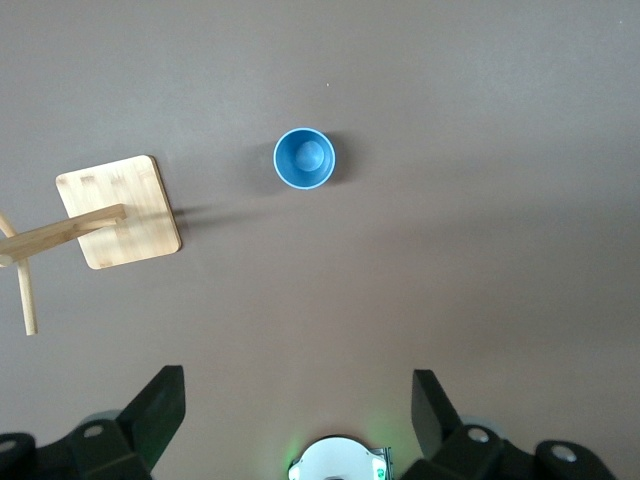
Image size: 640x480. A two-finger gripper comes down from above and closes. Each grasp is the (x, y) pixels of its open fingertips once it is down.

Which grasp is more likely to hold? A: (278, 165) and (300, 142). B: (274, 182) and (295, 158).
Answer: B

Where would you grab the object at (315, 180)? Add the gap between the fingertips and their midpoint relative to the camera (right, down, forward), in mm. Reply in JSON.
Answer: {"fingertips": [[287, 128], [296, 190]], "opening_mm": 90, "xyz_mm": [-45, -123, 567]}

